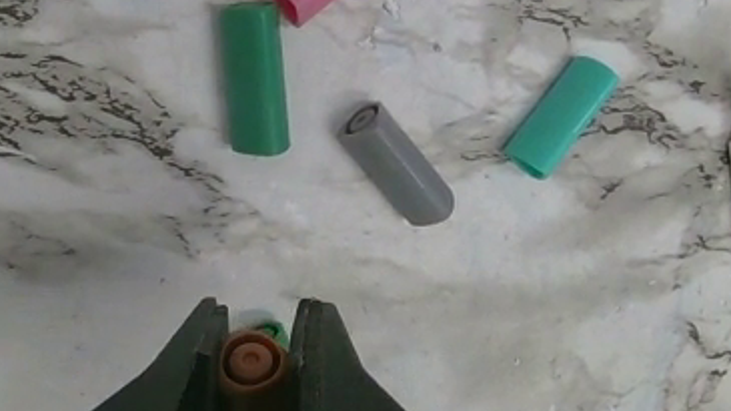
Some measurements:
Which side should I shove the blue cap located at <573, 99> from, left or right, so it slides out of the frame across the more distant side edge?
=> right
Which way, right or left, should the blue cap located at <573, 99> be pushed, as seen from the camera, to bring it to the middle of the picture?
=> left
